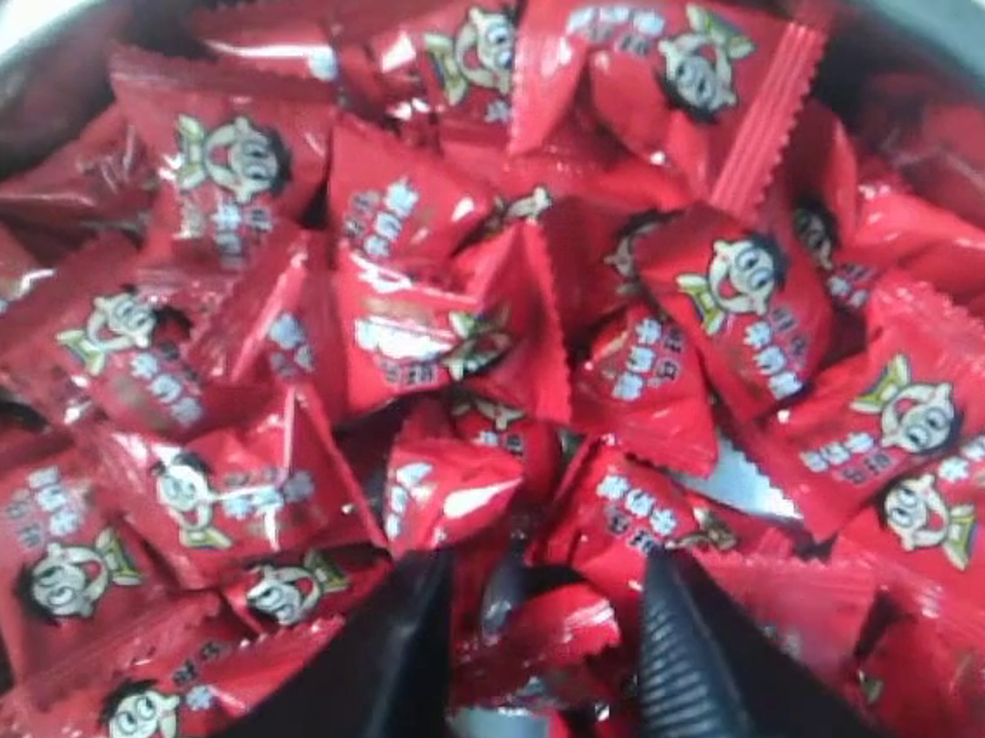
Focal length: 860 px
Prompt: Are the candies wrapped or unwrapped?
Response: The candies are wrapped.

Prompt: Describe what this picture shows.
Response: A gripper with dark, ridged fingers reaches into a container full of red wrapped candies printed with a cartoon face.

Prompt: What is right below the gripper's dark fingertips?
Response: Red wrapped candies

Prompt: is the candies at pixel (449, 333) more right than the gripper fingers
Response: no

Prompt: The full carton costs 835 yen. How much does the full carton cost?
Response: The full carton costs 835 yen.

